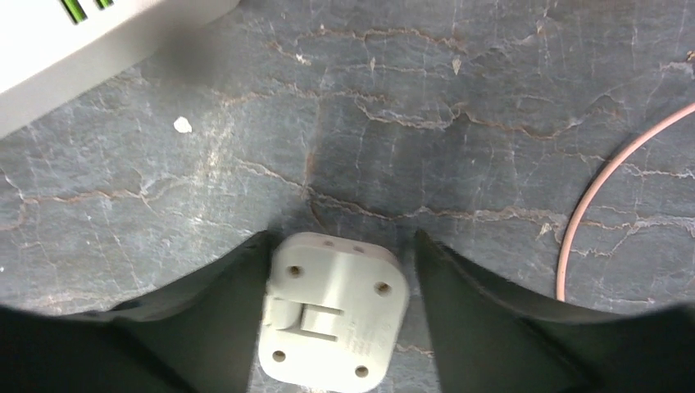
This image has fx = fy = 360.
Estimate the distance from the camera to the plug seen at <332, 314>.
The depth at the plug seen at <332, 314> is 14.3cm.
I want to know how far the desk seen at <459, 123> is from the camera.
Relative to the camera, the desk seen at <459, 123> sits at a depth of 14.1cm.
What's the depth to the spot at <668, 52>?
The distance from the camera to the spot at <668, 52> is 13.4cm.
please estimate depth for the spot at <570, 311>
The range from the camera to the spot at <570, 311> is 6.8cm.
depth of the spot at <474, 130>
Along the camera's viewing axis, the spot at <474, 130> is 14.2cm out.
